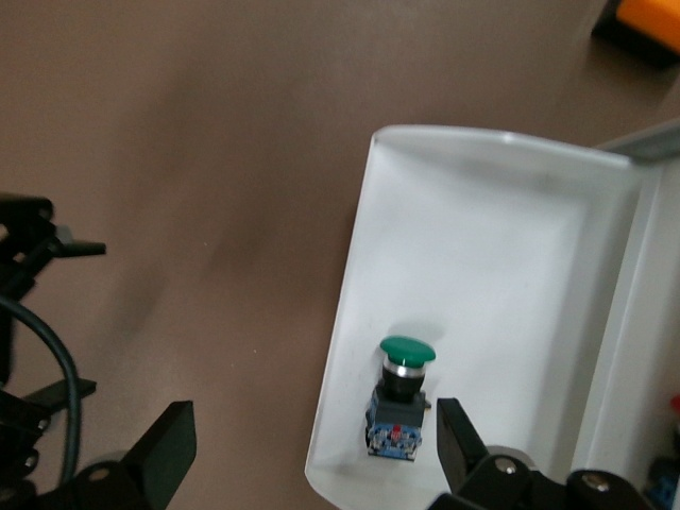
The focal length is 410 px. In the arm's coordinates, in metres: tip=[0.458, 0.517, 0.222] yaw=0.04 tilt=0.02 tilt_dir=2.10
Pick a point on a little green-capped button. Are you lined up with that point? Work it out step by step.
Little green-capped button: pixel (407, 351)
Going straight down, the gripper lands at: (331, 298)
Gap right in the picture ≈ 0.053 m
Gap up in the picture ≈ -0.014 m
Picture right, in the arm's axes = (cos(yaw), sin(yaw)) = (cos(0.04), sin(0.04)) = (0.999, 0.040)
Picture up, in the arm's axes = (-sin(yaw), cos(yaw)) = (-0.040, 0.999)
Move = gap right × picture right + gap up × picture up = 0.053 × (0.999, 0.040) + (-0.014) × (-0.040, 0.999) = (0.054, -0.012) m
Goal = tip + move = (0.458, 0.517) + (0.054, -0.012) = (0.512, 0.505) m
Length of the move = √(0.054² + (-0.012)²) = 0.055 m
Lined up (within 0.02 m)? 0.055 ≥ 0.02, so no
